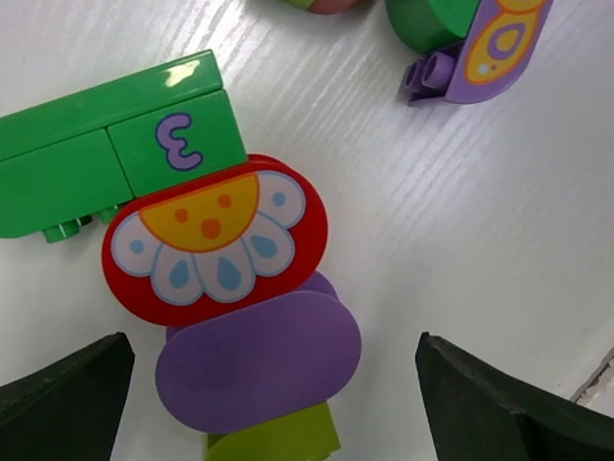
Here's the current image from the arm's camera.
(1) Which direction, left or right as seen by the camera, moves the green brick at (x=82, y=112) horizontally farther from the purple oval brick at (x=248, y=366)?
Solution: Left.
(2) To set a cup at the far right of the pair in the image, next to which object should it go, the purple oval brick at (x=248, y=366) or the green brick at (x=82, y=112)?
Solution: The purple oval brick.
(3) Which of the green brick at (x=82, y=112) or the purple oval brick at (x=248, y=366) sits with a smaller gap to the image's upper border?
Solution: The green brick.
